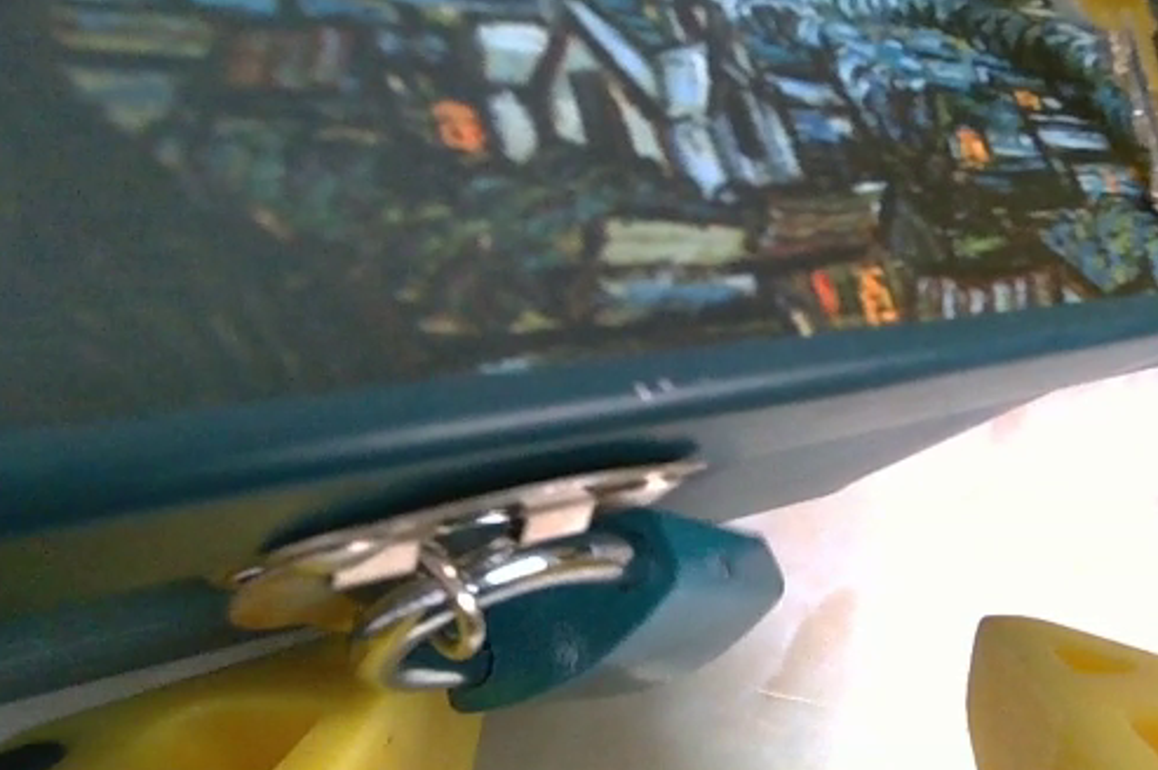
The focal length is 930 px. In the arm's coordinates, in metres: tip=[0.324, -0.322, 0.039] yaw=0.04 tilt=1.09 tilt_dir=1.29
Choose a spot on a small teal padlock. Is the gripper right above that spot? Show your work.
Small teal padlock: pixel (628, 602)
Spot straight below the gripper: (623, 690)
Gap right in the picture: about -0.021 m
Gap up in the picture: about -0.002 m
Picture right, in the arm's axes = (cos(yaw), sin(yaw)) = (cos(0.04), sin(0.04)) = (0.999, 0.040)
Picture up, in the arm's axes = (-sin(yaw), cos(yaw)) = (-0.040, 0.999)
Move = gap right * picture right + gap up * picture up = -0.021 * (0.999, 0.040) + (-0.002) * (-0.040, 0.999) = (-0.021, -0.003) m
New position = tip + move = (0.324, -0.322) + (-0.021, -0.003) = (0.303, -0.325) m
Distance to move = sqrt((-0.021)^2 + (-0.003)^2) = 0.021 m
Lined up (within 0.02 m)? 0.021 >= 0.02, so no
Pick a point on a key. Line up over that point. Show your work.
Key: pixel (1145, 76)
Spot straight below the gripper: (623, 690)
Gap right in the picture: about 0.007 m
Gap up in the picture: about 0.038 m
Picture right, in the arm's axes = (cos(yaw), sin(yaw)) = (cos(0.04), sin(0.04)) = (0.999, 0.040)
Picture up, in the arm's axes = (-sin(yaw), cos(yaw)) = (-0.040, 0.999)
Move = gap right * picture right + gap up * picture up = 0.007 * (0.999, 0.040) + 0.038 * (-0.040, 0.999) = (0.005, 0.038) m
New position = tip + move = (0.324, -0.322) + (0.005, 0.038) = (0.329, -0.284) m
Distance to move = sqrt(0.005^2 + 0.038^2) = 0.038 m
Already lined up (within 0.02 m)? 0.038 >= 0.02, so no
